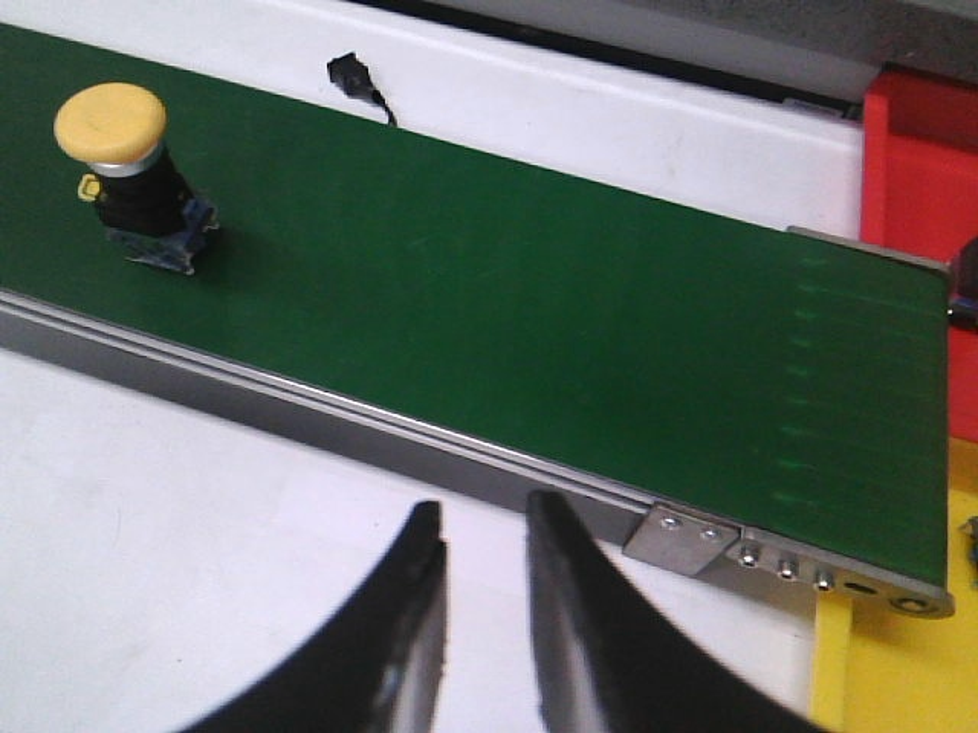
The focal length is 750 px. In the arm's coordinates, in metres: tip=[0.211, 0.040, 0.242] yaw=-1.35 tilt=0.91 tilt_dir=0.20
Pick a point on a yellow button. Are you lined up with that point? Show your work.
Yellow button: at (113, 121)
Where the gripper would land if lowered straight down: (492, 719)
Gap right in the image ≈ -0.128 m
Gap up in the image ≈ 0.169 m
Image right, in the arm's axes = (cos(yaw), sin(yaw)) = (cos(-1.35), sin(-1.35)) = (0.219, -0.976)
Image up, in the arm's axes = (-sin(yaw), cos(yaw)) = (0.976, 0.219)
Move = gap right * image right + gap up * image up = -0.128 * (0.219, -0.976) + 0.169 * (0.976, 0.219) = (0.137, 0.162) m
Target = tip + move = (0.211, 0.040) + (0.137, 0.162) = (0.348, 0.202) m
Distance to move = sqrt(0.137^2 + 0.162^2) = 0.212 m
Lined up (within 0.02 m)? 0.212 >= 0.02, so no
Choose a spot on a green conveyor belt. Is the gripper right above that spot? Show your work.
Green conveyor belt: at (738, 370)
Where the gripper would land if lowered straight down: (492, 719)
Gap right in the image ≈ 0.104 m
Gap up in the image ≈ 0.124 m
Image right, in the arm's axes = (cos(yaw), sin(yaw)) = (cos(-1.35), sin(-1.35)) = (0.219, -0.976)
Image up, in the arm's axes = (-sin(yaw), cos(yaw)) = (0.976, 0.219)
Move = gap right * image right + gap up * image up = 0.104 * (0.219, -0.976) + 0.124 * (0.976, 0.219) = (0.144, -0.074) m
Target = tip + move = (0.211, 0.040) + (0.144, -0.074) = (0.355, -0.034) m
Distance to move = sqrt(0.144^2 + (-0.074)^2) = 0.162 m
Lined up (within 0.02 m)? 0.162 >= 0.02, so no
